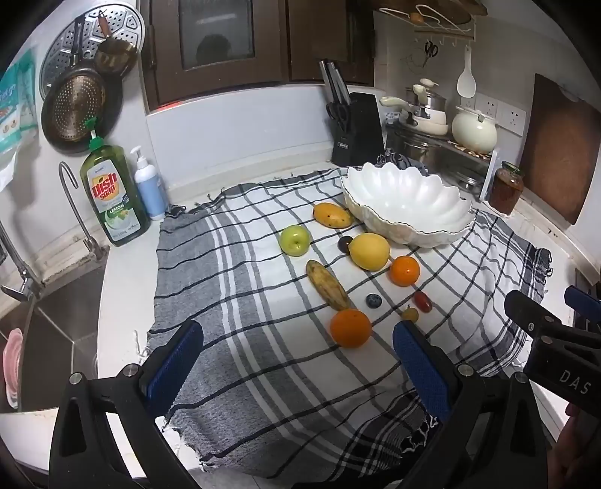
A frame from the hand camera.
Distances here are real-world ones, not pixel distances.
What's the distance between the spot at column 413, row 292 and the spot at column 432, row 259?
9.4 centimeters
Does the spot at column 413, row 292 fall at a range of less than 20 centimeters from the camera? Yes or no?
no
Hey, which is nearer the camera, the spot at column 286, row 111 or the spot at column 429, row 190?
the spot at column 429, row 190
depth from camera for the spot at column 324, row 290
29.7 centimeters
